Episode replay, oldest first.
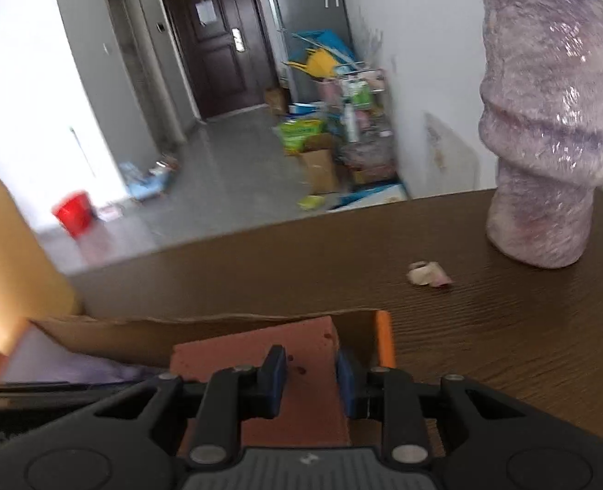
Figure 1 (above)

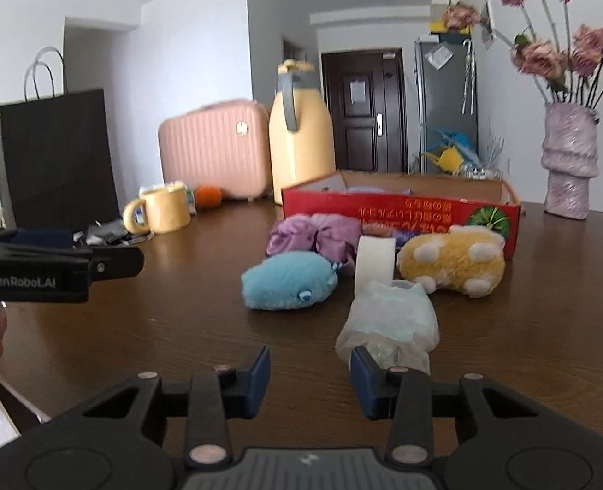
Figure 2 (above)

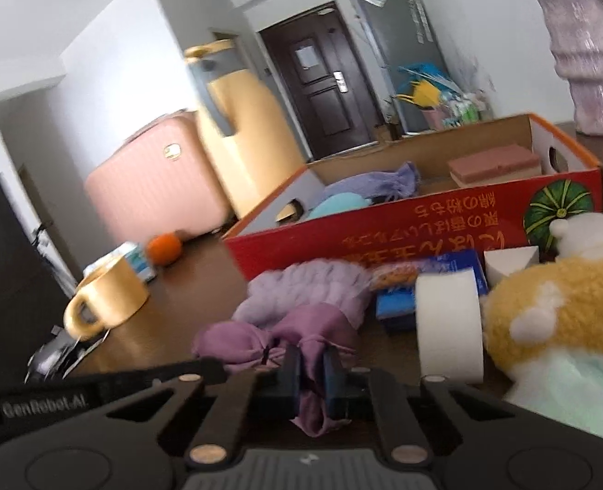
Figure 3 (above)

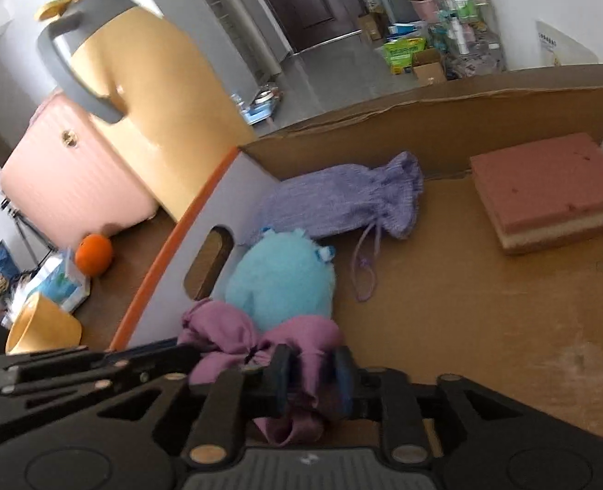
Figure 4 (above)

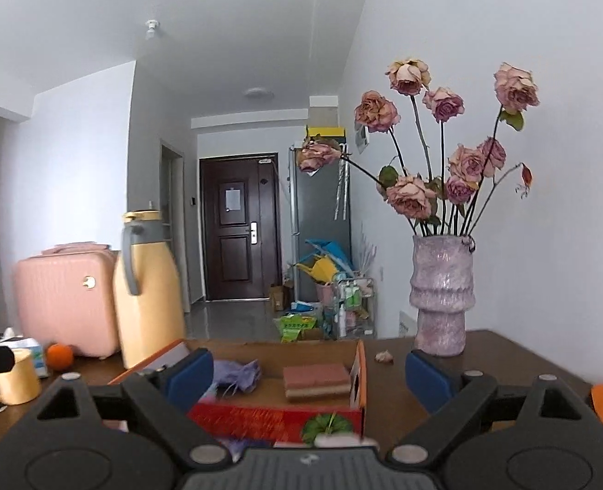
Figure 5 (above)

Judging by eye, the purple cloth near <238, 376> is twenty inches from the camera.
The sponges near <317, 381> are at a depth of nineteen inches.
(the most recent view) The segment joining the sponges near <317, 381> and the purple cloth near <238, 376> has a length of five inches.
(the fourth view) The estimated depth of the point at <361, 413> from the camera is four inches.
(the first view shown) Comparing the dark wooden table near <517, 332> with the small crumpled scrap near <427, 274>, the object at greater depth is the small crumpled scrap.
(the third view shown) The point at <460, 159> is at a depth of fifteen inches.
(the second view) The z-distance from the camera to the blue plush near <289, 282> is twelve inches.
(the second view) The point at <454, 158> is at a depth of one hundred one inches.
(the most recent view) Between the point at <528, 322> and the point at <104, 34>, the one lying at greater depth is the point at <104, 34>.
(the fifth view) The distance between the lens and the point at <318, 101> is one hundred fifty inches.
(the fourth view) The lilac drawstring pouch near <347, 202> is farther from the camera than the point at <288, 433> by four inches.
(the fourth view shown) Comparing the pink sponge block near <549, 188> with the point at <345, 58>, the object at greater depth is the point at <345, 58>.
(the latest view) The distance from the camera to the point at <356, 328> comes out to eighty-nine inches.
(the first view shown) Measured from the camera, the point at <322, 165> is seventy-five inches away.
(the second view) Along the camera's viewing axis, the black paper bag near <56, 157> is twenty-one inches out.
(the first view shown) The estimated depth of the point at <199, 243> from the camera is sixteen inches.
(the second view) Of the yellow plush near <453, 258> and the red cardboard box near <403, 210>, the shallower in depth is the yellow plush.
